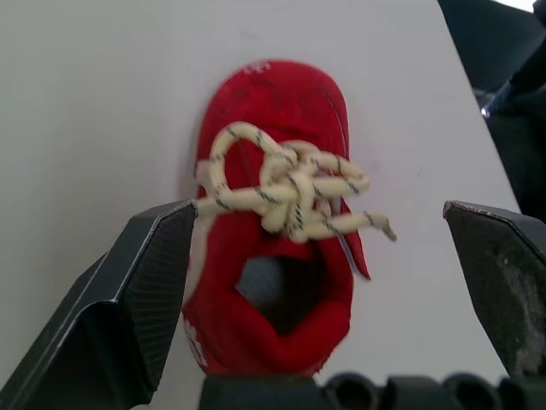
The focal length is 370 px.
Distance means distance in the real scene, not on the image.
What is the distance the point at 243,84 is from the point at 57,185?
0.312 ft

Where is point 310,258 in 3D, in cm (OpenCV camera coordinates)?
(1.3, 1.9, 13.6)

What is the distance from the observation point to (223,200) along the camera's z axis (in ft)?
0.366

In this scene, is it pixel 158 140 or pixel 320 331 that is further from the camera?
pixel 158 140

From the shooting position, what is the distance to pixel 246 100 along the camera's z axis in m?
0.176

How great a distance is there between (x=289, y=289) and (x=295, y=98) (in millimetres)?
90

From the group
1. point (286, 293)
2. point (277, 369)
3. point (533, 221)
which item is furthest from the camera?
point (286, 293)

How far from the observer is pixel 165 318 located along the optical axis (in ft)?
0.253

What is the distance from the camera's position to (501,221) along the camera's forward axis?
0.075 m

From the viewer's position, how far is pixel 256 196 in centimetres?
11.2

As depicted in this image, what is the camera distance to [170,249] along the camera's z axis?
0.082m

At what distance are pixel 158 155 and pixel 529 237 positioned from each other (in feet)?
0.494

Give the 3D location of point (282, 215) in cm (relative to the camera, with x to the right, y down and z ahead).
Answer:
(0.3, 0.3, 11.6)

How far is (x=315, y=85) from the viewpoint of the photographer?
187 mm

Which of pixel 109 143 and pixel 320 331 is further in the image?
pixel 109 143

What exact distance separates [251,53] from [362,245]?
12.8 centimetres

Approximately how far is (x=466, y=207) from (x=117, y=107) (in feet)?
0.526

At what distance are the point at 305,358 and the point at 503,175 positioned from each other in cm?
18.7

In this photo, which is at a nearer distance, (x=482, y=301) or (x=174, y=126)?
(x=482, y=301)

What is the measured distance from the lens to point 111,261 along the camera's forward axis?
6.6 cm

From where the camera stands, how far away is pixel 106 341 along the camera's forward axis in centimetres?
6.2

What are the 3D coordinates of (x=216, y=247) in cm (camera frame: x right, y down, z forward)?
(-1.7, 1.3, 11.5)

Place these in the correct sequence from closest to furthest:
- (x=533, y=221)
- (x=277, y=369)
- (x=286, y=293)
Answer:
(x=533, y=221)
(x=277, y=369)
(x=286, y=293)
